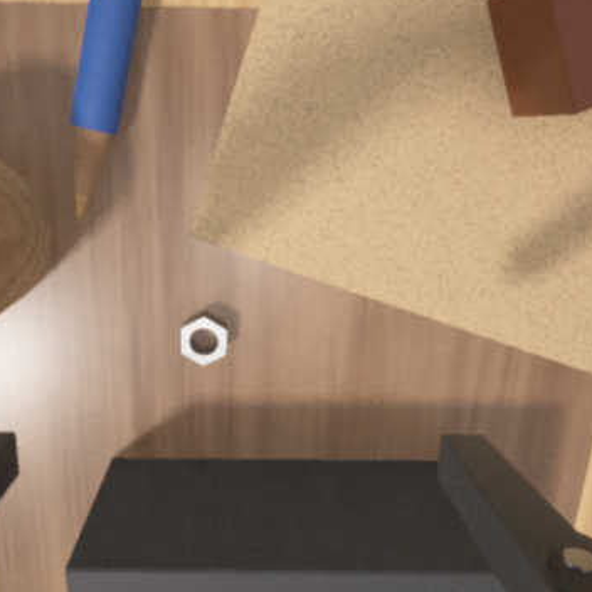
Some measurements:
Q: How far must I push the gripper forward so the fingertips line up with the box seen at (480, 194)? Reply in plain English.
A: The gripper's remaining advance to be level with the box seen at (480, 194) is 58 millimeters.
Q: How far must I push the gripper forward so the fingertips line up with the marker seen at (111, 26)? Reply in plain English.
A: The gripper's remaining advance to be level with the marker seen at (111, 26) is 66 millimeters.
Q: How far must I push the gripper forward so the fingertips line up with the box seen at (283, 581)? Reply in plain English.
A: The gripper's remaining advance to be level with the box seen at (283, 581) is 31 millimeters.
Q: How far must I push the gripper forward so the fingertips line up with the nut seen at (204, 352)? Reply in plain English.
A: The gripper's remaining advance to be level with the nut seen at (204, 352) is 83 millimeters.
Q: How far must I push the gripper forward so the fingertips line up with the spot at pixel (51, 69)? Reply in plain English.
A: The gripper's remaining advance to be level with the spot at pixel (51, 69) is 82 millimeters.
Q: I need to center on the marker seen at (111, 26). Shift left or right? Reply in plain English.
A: Horizontally, the marker seen at (111, 26) is offset from the gripper to the left.
